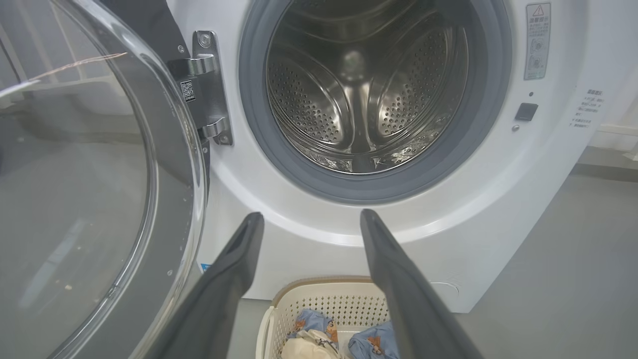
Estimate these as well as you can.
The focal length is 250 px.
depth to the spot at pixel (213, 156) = 34 cm
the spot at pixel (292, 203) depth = 39 cm
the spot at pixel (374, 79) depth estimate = 58 cm
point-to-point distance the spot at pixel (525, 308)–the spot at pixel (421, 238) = 40 cm
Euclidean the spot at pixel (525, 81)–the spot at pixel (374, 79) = 34 cm
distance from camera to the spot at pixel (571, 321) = 52 cm
